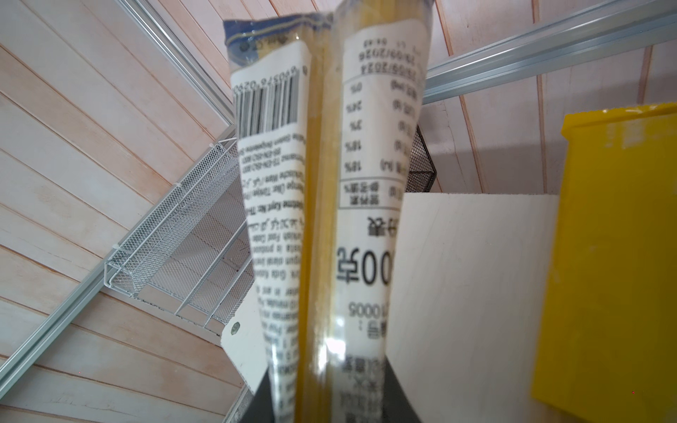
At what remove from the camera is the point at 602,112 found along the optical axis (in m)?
0.14

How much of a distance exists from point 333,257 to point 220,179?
50.2cm

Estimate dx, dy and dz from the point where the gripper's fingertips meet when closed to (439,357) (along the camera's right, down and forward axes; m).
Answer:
(0.066, 0.027, 0.035)

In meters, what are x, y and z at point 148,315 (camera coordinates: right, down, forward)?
(-0.394, 0.232, 0.539)

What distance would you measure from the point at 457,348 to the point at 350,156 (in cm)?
12.5

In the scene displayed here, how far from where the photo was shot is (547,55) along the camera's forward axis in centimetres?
19.9

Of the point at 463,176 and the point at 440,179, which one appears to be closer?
the point at 463,176

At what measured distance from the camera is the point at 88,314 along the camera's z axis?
475 mm

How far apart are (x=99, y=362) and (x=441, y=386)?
677 mm

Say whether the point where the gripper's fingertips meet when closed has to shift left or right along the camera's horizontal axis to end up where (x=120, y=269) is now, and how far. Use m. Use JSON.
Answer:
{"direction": "left", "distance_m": 0.366}

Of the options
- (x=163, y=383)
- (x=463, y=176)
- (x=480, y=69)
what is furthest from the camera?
(x=163, y=383)

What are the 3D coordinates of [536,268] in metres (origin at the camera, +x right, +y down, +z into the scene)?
(0.117, 0.031, 0.128)

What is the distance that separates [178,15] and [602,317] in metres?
0.66

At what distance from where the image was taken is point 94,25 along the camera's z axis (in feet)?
1.46

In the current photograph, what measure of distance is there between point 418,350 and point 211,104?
63.1 centimetres

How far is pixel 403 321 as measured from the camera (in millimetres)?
152

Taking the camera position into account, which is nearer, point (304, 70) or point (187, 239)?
point (304, 70)

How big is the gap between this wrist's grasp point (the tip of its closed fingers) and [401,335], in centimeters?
7.7

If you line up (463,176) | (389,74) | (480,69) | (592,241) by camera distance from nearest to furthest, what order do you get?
(389,74) → (592,241) → (480,69) → (463,176)

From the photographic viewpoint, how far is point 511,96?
27.1cm

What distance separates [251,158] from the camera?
0.228 ft

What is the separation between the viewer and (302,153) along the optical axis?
6.6 centimetres

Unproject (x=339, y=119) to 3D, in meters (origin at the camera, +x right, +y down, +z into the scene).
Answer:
(0.005, -0.023, 0.066)

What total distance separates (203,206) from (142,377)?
406 mm

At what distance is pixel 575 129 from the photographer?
0.14m

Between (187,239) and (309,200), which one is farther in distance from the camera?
(187,239)

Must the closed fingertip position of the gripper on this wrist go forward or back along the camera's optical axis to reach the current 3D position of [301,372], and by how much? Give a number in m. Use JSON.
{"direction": "back", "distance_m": 0.029}
